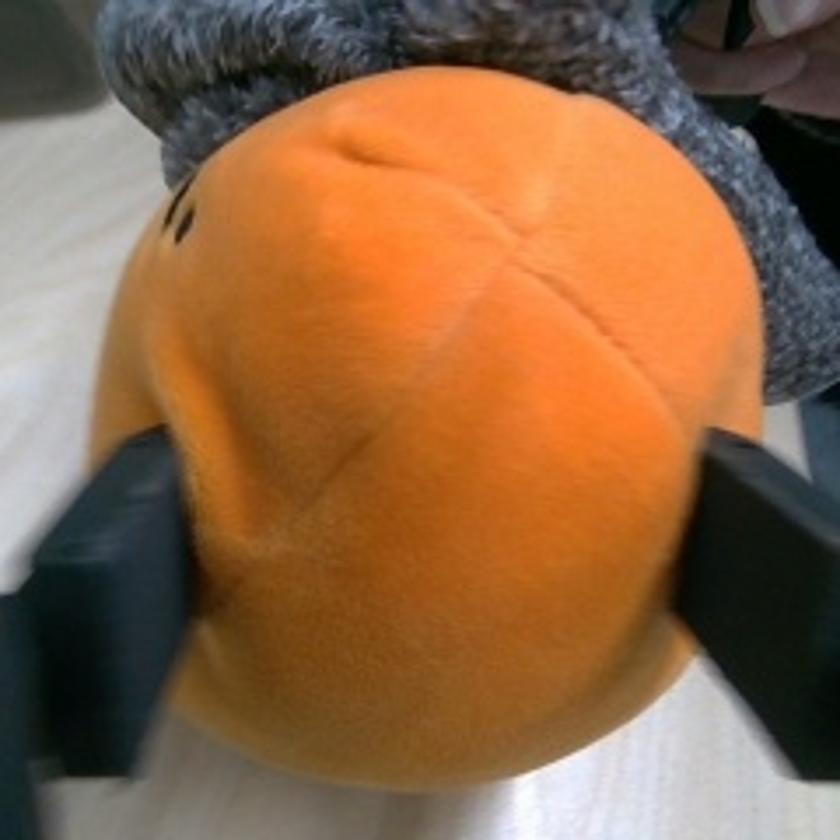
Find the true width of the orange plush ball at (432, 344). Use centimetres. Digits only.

7.4

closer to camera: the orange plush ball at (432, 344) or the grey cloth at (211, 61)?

orange plush ball

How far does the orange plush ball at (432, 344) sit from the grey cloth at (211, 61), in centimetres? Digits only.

8.9

